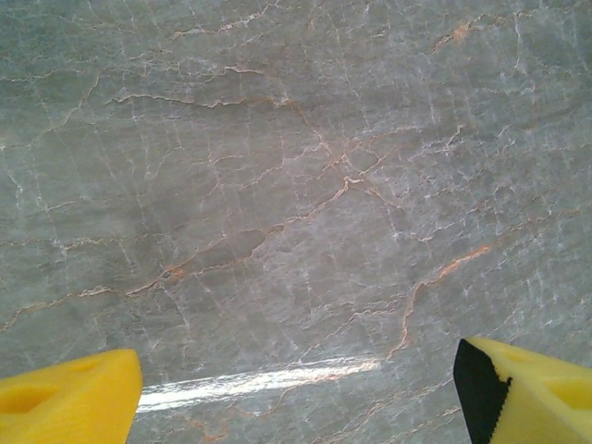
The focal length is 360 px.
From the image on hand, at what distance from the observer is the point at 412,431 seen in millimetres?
263

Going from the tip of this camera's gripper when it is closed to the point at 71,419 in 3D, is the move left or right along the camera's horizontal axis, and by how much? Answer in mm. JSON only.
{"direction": "left", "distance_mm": 42}

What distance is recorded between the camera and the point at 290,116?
230 millimetres

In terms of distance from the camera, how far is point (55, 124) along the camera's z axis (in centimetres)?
18.7

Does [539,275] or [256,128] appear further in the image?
[539,275]

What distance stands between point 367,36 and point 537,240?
219 millimetres

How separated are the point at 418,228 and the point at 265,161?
0.122m

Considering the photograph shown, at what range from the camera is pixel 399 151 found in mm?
257

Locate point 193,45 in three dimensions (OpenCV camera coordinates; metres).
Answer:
(-0.057, -0.103, 0.210)

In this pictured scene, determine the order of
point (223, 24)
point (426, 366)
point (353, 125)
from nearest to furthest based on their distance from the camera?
point (223, 24), point (353, 125), point (426, 366)

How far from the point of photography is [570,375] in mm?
70

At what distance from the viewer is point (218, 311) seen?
216mm

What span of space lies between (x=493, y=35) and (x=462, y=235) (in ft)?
0.531

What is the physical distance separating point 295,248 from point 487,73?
0.210 meters

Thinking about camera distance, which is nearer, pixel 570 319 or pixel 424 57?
pixel 424 57

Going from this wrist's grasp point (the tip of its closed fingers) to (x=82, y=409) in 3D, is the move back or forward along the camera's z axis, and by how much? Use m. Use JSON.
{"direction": "back", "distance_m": 0.023}

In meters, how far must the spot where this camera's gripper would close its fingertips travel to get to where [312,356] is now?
0.152

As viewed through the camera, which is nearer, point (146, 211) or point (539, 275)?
point (146, 211)

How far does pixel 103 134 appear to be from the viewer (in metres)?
0.194

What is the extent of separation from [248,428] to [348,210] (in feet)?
0.496

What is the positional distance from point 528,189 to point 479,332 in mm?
126

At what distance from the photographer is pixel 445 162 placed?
10.67 inches

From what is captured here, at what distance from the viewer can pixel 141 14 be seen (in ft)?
0.656

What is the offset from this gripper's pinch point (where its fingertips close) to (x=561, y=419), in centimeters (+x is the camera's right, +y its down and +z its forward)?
(4.2, -0.3, -3.6)

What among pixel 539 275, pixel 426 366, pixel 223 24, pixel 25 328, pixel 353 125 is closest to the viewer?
pixel 25 328

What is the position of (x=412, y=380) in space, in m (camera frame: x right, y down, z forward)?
(0.088, 0.115, 0.263)

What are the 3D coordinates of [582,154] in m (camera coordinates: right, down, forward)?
(0.261, -0.061, 0.323)
